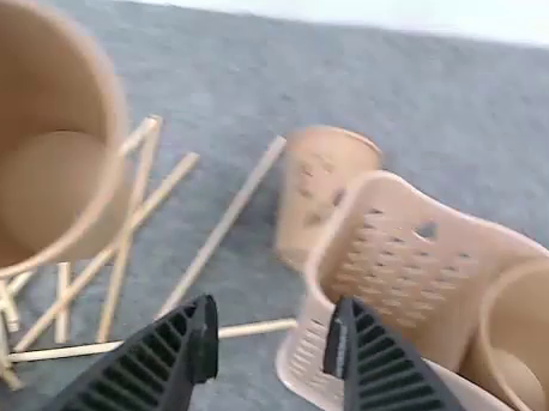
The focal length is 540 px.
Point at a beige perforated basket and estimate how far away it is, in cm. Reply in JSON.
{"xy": [417, 258], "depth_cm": 28.0}
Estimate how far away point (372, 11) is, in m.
0.503
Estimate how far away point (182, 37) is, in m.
0.494
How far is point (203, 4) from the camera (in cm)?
51.0
